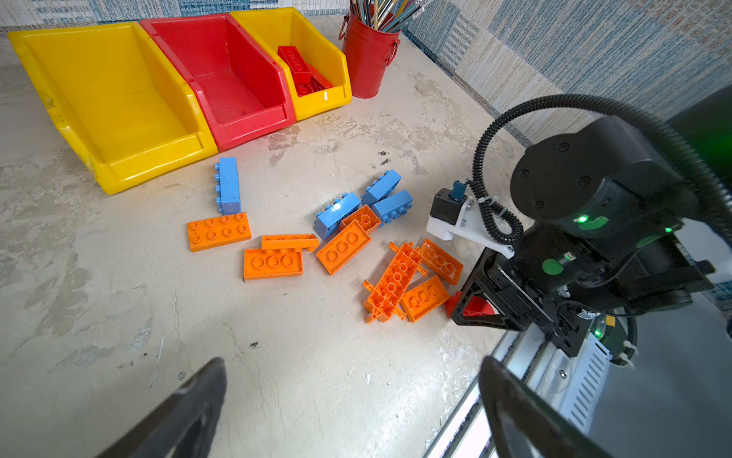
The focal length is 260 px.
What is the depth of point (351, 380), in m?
0.27
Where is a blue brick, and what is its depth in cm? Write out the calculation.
Pixel: (227, 175)
Edges: (225, 157), (229, 214)
Apparent size = sqrt((229 - 225)^2 + (214 - 157)^2) = 57 px
Physical size: about 6.7 cm
Depth = focal length * physical size / apparent size = 260 * 6.7 / 57 = 30.6 cm
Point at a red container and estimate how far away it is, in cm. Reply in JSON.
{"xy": [237, 81], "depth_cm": 43.4}
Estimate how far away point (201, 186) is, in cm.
32.8
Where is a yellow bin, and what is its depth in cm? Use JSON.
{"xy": [120, 102], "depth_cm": 35.0}
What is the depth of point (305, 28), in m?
0.44
